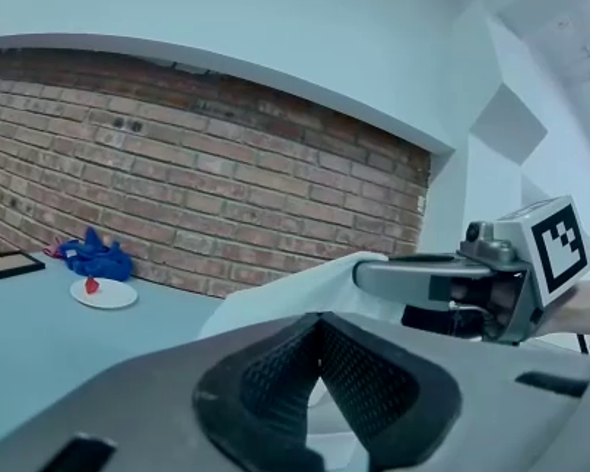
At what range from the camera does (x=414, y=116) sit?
1.979ft

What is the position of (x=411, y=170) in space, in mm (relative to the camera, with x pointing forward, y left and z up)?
(766, -454, 251)

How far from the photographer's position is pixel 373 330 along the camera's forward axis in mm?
93

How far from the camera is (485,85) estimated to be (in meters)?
0.497

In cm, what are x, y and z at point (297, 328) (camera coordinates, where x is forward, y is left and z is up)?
(10.3, -0.1, -4.4)

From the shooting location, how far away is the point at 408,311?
0.555 ft

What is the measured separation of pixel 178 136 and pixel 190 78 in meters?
0.208

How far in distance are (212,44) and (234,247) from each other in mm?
590

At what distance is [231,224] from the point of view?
650 mm

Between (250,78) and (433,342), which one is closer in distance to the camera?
(433,342)

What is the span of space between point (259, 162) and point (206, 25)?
0.448 m

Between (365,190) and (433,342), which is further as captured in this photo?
(365,190)

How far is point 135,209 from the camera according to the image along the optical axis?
0.588m

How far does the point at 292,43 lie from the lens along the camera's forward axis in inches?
19.76

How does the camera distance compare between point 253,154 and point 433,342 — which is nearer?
point 433,342

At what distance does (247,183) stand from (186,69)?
0.445 m

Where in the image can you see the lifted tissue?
(281, 295)

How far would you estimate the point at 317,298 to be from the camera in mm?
177
